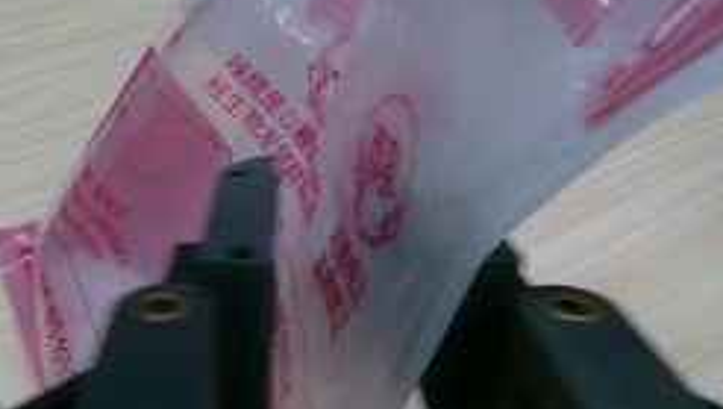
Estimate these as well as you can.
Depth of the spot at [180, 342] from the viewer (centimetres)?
The spot at [180, 342] sits about 6.5 centimeters away.

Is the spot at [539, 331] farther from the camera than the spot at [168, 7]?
no

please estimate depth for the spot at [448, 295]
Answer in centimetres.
8.2 centimeters.

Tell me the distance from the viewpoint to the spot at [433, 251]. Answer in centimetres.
8.5 centimeters.

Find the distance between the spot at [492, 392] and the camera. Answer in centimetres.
8.4 centimeters, roughly.

